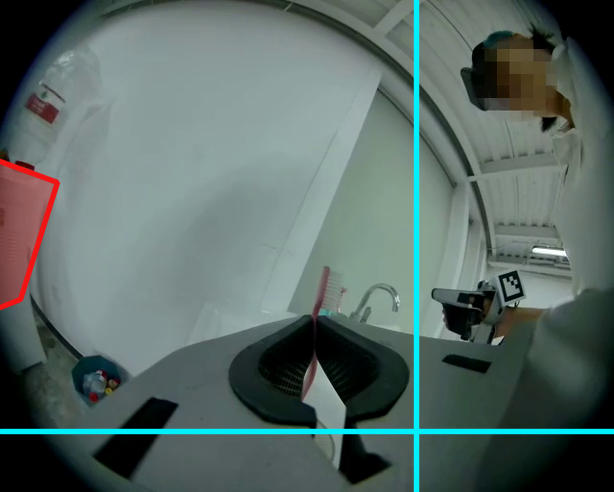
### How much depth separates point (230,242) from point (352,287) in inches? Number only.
13.7

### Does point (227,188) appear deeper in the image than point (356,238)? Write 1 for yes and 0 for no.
0

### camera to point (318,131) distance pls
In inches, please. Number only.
18.3

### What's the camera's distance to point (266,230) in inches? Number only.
16.9

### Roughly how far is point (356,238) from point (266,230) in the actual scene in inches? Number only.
19.1

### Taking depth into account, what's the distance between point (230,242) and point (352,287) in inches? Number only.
24.6

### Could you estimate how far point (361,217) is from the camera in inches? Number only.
29.1

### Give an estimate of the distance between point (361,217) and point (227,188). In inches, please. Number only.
24.8

